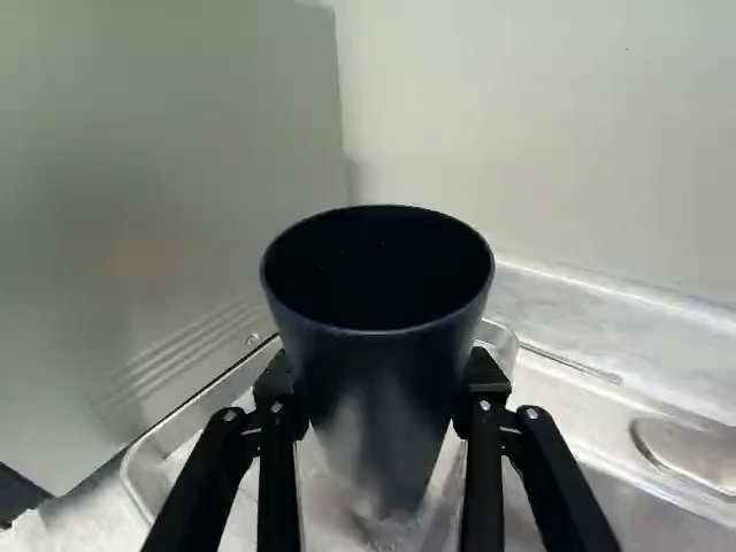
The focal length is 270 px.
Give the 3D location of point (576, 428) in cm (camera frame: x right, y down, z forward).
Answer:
(18.0, 12.7, 24.4)

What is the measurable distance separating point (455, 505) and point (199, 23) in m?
0.369

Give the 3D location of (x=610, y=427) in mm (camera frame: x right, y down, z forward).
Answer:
(212, 126, 245)

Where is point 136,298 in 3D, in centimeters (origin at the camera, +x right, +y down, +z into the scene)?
(-16.5, 0.7, 18.5)

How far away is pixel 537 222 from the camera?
300mm

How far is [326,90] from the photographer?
0.265 metres

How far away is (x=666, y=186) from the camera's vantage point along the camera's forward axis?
9.08 inches

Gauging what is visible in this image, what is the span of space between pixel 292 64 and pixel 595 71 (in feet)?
0.834

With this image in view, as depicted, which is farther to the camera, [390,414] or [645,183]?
[645,183]

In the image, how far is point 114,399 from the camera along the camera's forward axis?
0.191 metres

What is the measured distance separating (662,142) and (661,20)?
0.290ft

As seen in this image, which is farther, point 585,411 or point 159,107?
point 585,411

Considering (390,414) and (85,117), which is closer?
(390,414)

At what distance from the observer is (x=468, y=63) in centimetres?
26.5

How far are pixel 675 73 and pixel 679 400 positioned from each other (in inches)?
11.57

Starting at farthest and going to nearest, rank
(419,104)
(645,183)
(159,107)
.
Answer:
1. (419,104)
2. (645,183)
3. (159,107)

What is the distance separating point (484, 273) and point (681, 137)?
10.49 inches

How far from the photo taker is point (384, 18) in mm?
285

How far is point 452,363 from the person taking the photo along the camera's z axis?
0.087m

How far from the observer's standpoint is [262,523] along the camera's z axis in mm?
82

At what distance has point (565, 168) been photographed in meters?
0.264

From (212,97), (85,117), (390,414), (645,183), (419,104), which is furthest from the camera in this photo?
(419,104)

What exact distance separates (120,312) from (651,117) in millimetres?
427
